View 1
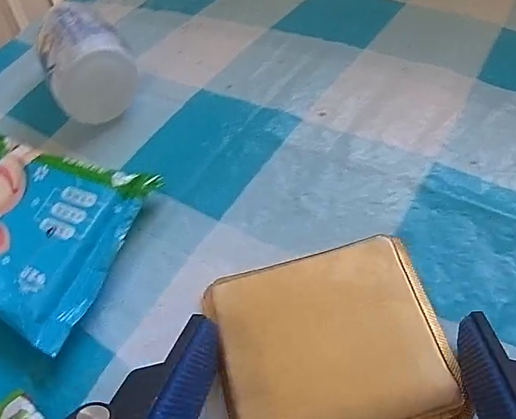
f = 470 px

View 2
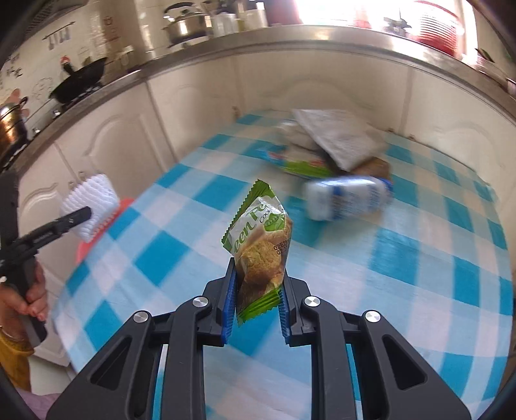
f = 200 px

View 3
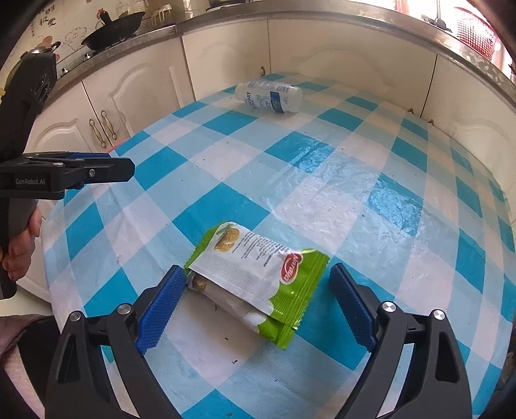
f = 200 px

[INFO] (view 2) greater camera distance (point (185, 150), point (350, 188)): point (185, 150)
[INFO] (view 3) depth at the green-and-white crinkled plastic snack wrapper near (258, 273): 9.9 cm
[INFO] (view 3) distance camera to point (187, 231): 14.3 cm
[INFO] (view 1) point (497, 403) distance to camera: 7.9 cm
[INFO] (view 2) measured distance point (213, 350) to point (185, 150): 77.5 cm
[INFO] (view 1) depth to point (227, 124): 19.2 cm
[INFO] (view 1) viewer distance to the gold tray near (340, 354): 11.4 cm
